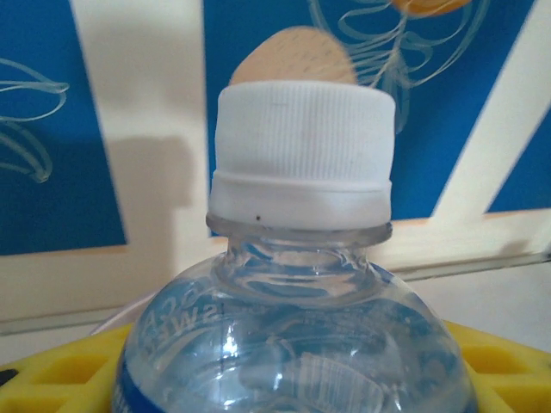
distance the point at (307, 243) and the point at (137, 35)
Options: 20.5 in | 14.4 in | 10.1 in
14.4 in
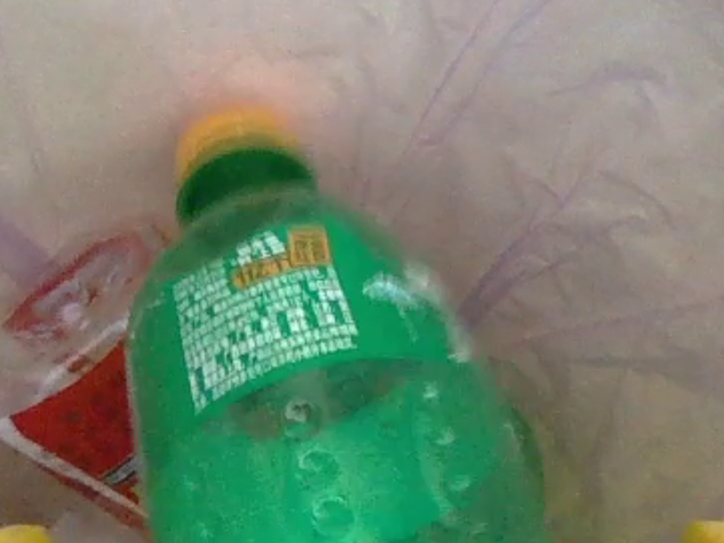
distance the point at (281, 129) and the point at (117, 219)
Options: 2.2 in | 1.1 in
2.2 in
